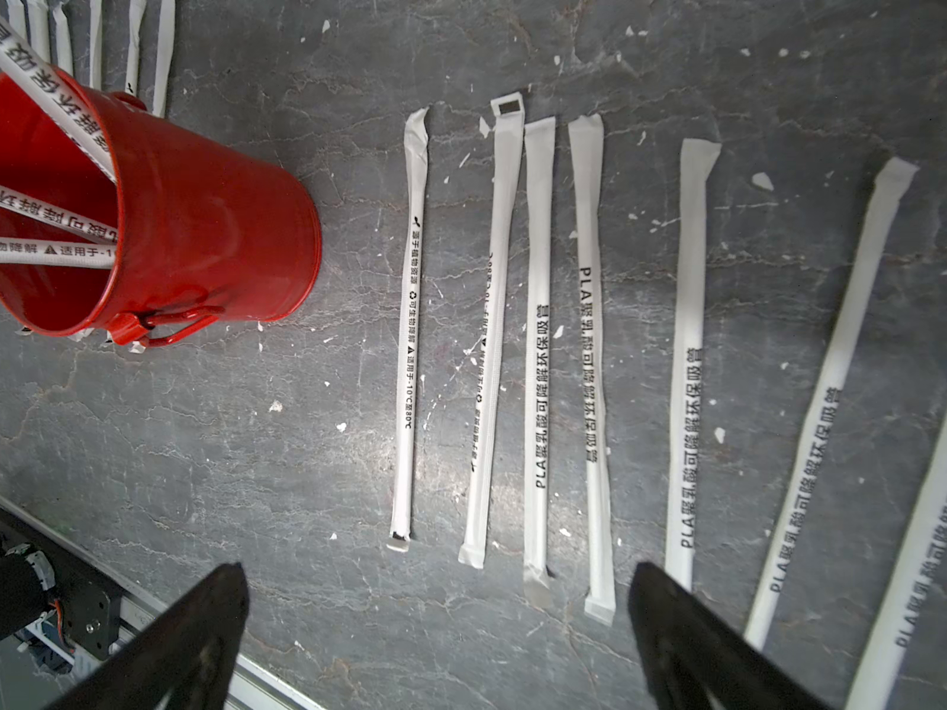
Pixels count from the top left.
Measuring the gap starting at the straw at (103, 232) and ending at the gripper, which direction would the ruler point, from the camera's view, left or right? right
If the straw swapped spots with whatever lies at the centre of the frame, would the straw head right or left? right
